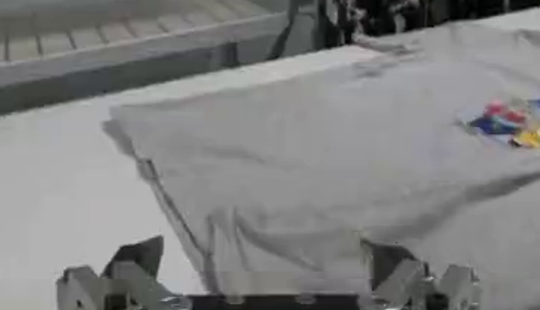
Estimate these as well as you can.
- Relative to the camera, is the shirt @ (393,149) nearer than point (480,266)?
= no
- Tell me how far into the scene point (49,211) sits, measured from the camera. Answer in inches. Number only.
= 13.6
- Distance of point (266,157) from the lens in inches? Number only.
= 16.0
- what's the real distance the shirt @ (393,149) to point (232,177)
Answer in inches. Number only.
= 5.4
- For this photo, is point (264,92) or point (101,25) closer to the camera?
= point (264,92)
